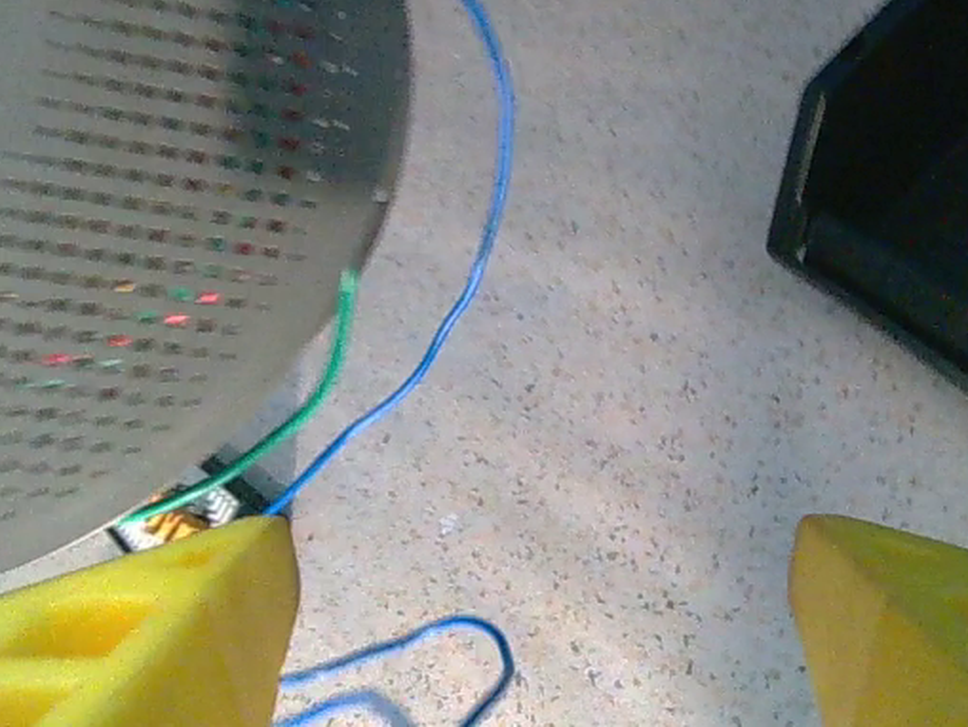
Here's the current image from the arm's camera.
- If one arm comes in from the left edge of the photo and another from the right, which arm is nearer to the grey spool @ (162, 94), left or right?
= left
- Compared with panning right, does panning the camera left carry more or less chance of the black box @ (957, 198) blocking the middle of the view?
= less
